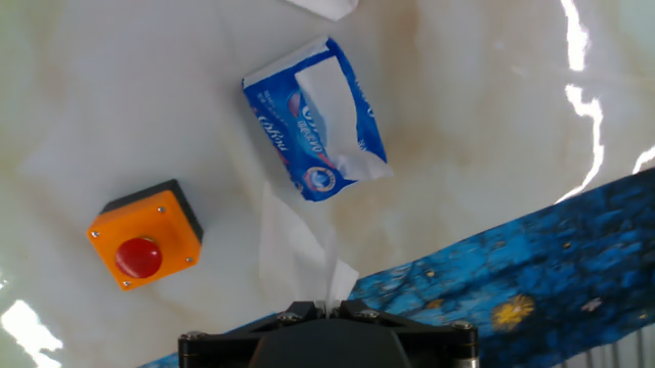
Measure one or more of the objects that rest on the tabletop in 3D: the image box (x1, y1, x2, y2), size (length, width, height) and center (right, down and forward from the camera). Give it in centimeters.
1. blue tissue pack: [243, 37, 392, 201], [13.6, 9.9, 9.1], [-0.7, -5.5, 43.8] cm
2. orange emergency stop button: [87, 180, 203, 290], [8.3, 7.6, 8.5], [-17.4, 4.9, 45.6] cm

